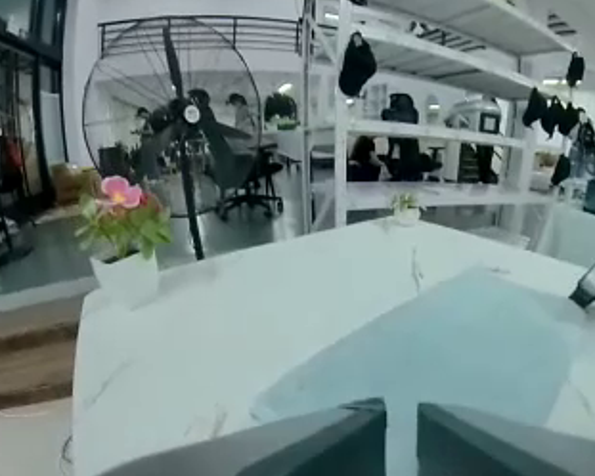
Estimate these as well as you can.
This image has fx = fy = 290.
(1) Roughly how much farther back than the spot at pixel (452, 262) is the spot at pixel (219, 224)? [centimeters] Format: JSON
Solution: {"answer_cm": 215.1}
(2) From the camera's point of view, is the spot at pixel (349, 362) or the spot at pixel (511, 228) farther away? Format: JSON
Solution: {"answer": "spot at pixel (511, 228)"}
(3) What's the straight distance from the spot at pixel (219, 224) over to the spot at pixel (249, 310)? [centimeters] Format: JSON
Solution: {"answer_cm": 231.8}
